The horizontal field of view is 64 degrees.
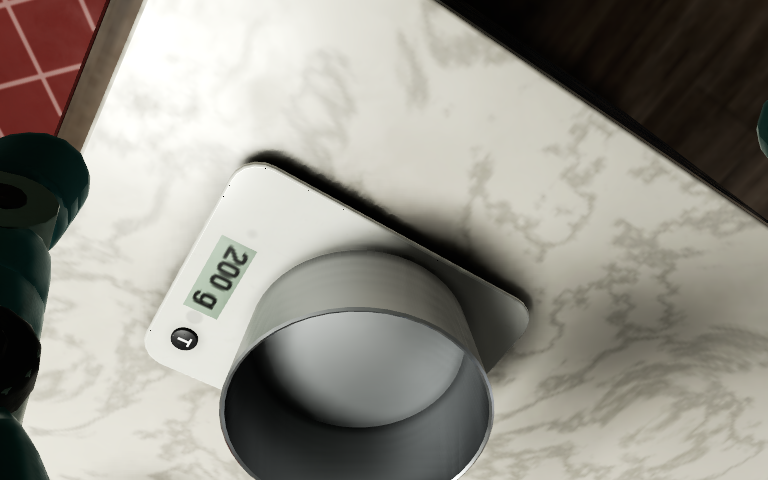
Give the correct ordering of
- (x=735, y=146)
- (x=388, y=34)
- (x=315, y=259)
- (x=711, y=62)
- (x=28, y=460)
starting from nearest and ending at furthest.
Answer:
(x=28, y=460) < (x=388, y=34) < (x=315, y=259) < (x=711, y=62) < (x=735, y=146)

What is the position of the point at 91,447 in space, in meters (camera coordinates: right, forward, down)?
(-0.230, 0.481, 0.163)

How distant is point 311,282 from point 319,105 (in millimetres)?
104

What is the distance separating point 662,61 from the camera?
125.4 cm

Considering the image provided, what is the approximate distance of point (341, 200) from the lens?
38.7cm

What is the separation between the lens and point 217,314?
0.40 m

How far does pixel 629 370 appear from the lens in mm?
458

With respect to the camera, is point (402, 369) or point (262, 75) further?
point (402, 369)

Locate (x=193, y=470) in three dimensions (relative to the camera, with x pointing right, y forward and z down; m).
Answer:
(-0.154, 0.496, 0.187)

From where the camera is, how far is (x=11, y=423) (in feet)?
0.21

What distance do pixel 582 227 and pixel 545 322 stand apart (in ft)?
0.25

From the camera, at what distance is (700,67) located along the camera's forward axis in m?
1.26

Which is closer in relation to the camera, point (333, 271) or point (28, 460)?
point (28, 460)

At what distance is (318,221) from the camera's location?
37.4 cm

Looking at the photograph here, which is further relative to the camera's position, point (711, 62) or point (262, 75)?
point (711, 62)

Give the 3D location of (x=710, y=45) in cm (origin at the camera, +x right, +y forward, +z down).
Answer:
(66.3, 124.1, -39.5)

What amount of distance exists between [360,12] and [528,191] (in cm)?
15.0

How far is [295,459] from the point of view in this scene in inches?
16.13

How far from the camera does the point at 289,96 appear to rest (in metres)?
0.35

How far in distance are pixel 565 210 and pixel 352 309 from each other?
16.3 cm

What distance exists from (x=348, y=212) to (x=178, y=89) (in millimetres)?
121

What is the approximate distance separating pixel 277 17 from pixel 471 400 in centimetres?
26.0

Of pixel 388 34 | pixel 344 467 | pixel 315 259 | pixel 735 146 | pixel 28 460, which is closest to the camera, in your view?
pixel 28 460
